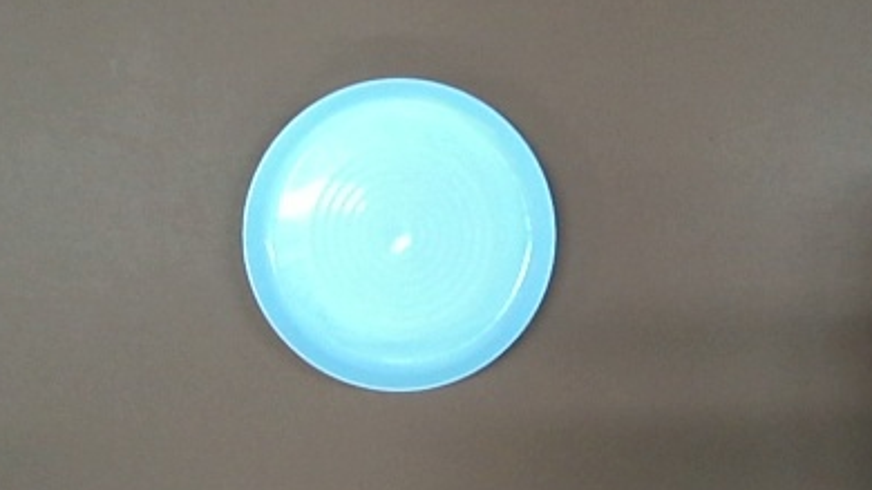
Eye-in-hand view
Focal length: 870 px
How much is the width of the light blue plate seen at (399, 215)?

18.4 cm

